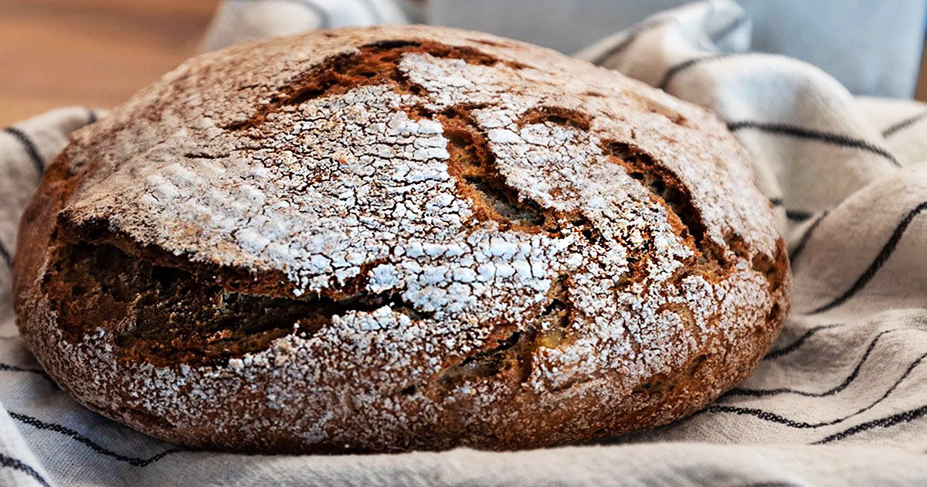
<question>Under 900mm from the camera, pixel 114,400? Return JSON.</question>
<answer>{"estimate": true}</answer>
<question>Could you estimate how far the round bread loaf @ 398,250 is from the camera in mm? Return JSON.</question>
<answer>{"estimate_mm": 420}</answer>
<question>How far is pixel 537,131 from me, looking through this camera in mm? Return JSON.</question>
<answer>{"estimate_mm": 454}</answer>
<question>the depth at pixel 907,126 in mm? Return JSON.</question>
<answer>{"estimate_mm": 595}</answer>
